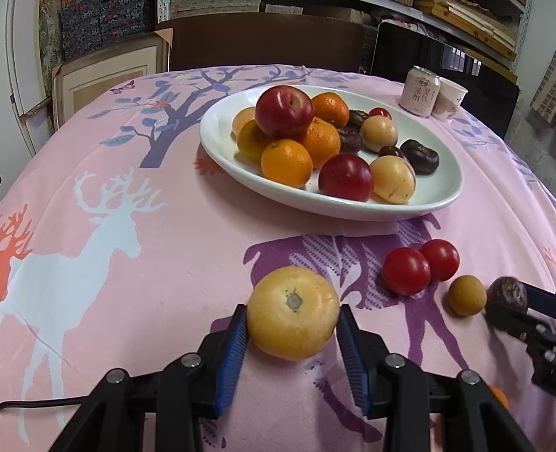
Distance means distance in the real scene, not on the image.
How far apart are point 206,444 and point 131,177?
0.22 m

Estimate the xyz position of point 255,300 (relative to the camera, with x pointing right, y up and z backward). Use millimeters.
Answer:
(-10, -32, -107)

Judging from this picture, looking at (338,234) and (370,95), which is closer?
(338,234)

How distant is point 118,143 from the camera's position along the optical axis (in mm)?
250

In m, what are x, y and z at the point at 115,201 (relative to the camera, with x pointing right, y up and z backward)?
(-0.135, 0.023, -0.185)

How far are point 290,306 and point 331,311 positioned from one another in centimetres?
1.9

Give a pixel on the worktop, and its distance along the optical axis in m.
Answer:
[136, 308], 0.128 m

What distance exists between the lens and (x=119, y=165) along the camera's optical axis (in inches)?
8.68

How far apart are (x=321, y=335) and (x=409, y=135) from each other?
0.903 feet

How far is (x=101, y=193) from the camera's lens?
189mm

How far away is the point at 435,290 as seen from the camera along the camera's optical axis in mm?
149

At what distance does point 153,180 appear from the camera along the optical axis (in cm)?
20.6

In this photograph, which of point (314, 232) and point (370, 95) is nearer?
point (314, 232)

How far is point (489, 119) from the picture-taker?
3.596ft

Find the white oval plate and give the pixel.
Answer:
(443, 190)

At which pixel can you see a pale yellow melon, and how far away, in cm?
[292,316], 10.0 cm

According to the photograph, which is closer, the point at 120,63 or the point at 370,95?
the point at 370,95

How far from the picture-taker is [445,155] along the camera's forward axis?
0.746ft

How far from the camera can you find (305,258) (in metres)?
0.16

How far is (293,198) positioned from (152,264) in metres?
0.10
